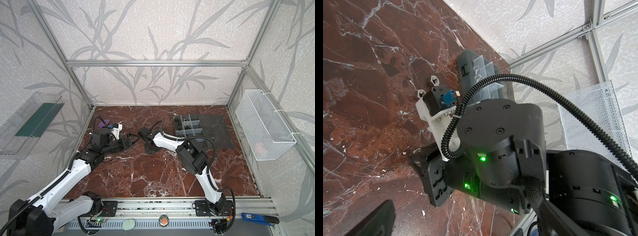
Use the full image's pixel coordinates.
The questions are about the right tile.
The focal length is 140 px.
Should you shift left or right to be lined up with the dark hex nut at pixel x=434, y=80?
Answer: left
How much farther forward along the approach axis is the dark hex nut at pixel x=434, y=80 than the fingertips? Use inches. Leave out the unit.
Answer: 11.6
